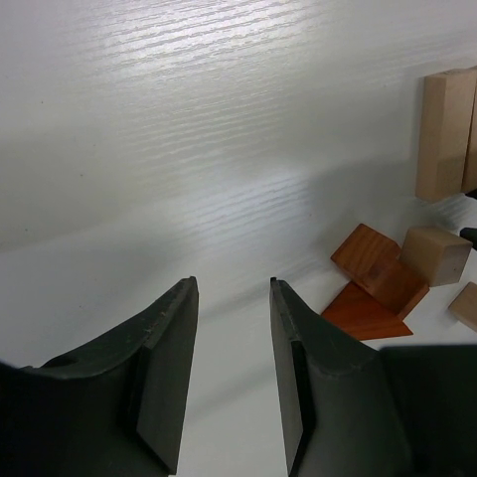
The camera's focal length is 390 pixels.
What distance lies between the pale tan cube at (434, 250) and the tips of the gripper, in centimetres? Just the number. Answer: 15.9
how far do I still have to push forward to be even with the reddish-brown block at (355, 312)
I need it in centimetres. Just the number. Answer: 4.0
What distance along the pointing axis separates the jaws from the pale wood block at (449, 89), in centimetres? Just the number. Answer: 11.6
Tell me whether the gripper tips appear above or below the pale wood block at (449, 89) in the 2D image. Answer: below
